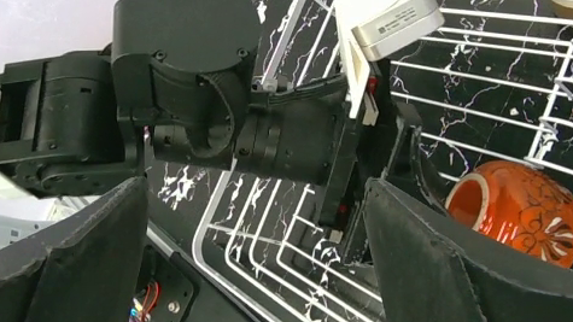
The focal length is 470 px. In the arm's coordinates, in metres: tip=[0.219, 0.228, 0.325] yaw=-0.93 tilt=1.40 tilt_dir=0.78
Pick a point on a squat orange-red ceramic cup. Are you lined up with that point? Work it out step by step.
Squat orange-red ceramic cup: pixel (507, 200)
Going straight down, the gripper lands at: (509, 293)
Gap right in the picture ≈ 0.034 m
Gap up in the picture ≈ 0.039 m
Picture right, in the arm's axes = (cos(yaw), sin(yaw)) = (cos(-0.93), sin(-0.93)) = (0.598, -0.802)
Picture up, in the arm's axes = (-sin(yaw), cos(yaw)) = (0.802, 0.598)
Move = gap right · picture right + gap up · picture up = 0.034 · (0.598, -0.802) + 0.039 · (0.802, 0.598) = (0.052, -0.004) m
Goal = tip + move = (0.219, 0.228) + (0.052, -0.004) = (0.271, 0.224) m
Length of the move = √(0.052² + (-0.004)²) = 0.052 m
Lined up (within 0.02 m)? 0.052 ≥ 0.02, so no
